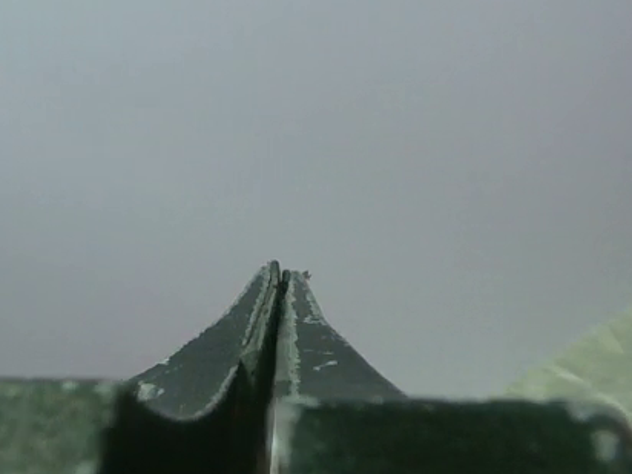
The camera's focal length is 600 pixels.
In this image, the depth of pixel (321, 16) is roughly 23.3 inches.
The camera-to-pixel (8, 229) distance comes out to 23.2 inches.
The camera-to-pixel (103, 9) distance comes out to 21.4 inches.
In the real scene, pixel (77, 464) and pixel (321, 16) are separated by 23.9 inches, point to point.
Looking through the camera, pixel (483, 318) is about 30.9 inches away.
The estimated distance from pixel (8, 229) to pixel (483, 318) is 22.5 inches.
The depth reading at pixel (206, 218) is 25.1 inches.
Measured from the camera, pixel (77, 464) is 1.3 inches away.
